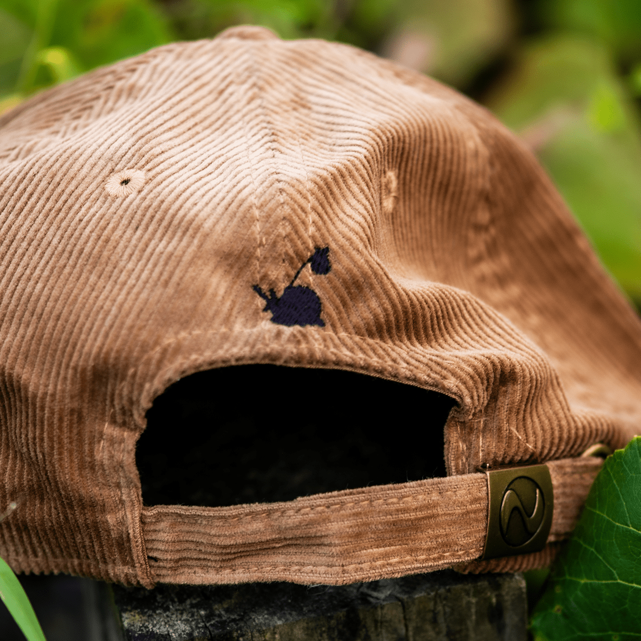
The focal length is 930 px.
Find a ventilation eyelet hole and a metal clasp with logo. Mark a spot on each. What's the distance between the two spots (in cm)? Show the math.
Ventilation eyelet hole: pixel (125, 182), depth ≈ 24.5 cm
Metal clasp with logo: pixel (518, 510), depth ≈ 25.8 cm
Difference in the image plane ≈ 13.9 cm
Depth difference = 25.8 − 24.5 = 1.3 cm
Total distance = √(difference in the image plane² + depth difference²) = √(13.9² + 1.3²) = 14.0 cm
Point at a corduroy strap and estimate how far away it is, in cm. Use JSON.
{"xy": [344, 530], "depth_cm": 24.3}
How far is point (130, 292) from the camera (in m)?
0.232
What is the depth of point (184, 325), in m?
0.230
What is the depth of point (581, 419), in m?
0.275
